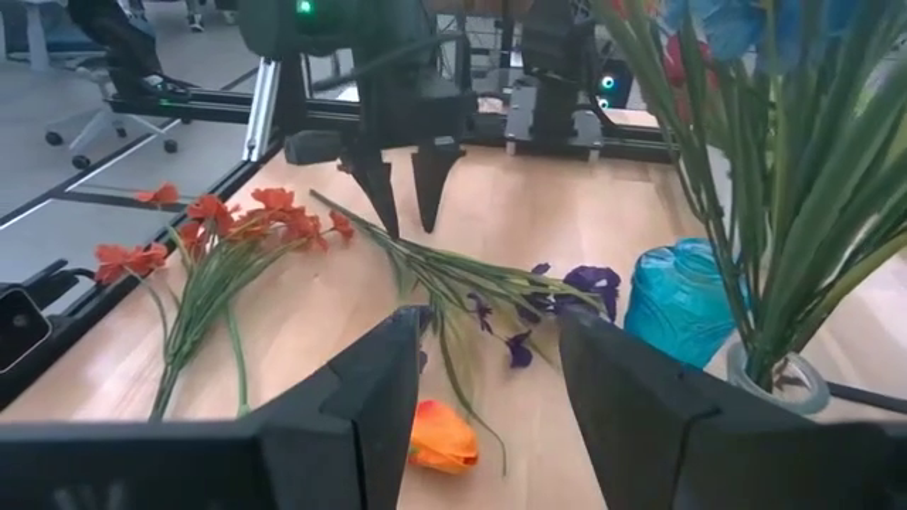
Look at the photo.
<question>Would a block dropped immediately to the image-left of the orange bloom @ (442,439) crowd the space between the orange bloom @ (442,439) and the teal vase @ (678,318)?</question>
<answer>no</answer>
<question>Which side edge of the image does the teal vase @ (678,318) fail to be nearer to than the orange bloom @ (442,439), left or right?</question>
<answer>left</answer>
